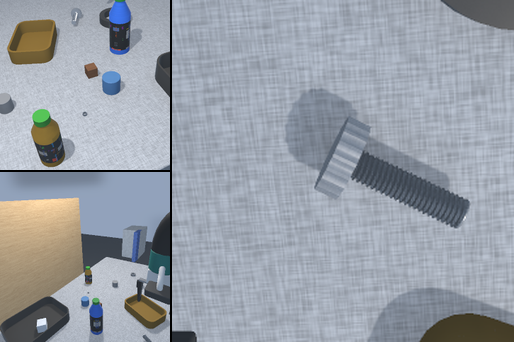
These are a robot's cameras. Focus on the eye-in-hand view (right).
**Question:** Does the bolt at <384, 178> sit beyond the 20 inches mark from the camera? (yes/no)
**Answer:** No.

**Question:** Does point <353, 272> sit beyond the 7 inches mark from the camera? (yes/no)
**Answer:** Yes.

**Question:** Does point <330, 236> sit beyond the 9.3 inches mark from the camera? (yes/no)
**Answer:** Yes.

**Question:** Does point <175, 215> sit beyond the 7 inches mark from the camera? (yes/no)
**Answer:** Yes.

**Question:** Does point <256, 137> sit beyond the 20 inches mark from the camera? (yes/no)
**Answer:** No.

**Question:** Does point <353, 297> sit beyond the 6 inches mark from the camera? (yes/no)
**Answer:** Yes.

